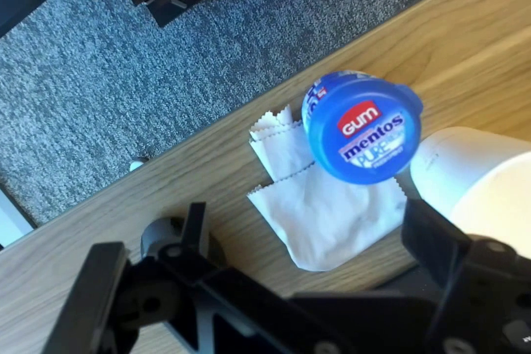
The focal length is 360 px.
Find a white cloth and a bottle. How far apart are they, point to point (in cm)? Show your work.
White cloth: at (336, 221), depth ≈ 29.3 cm
Bottle: at (366, 131), depth ≈ 17.7 cm
Offset in the image plane ≈ 6.1 cm
Depth offset = 29.3 − 17.7 = 11.6 cm
Total distance = √(offset in the image plane² + depth offset²) = √(6.1² + 11.6²) = 13.1 cm
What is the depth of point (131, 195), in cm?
31.8
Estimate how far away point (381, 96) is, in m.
0.172
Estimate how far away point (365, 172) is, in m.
0.185
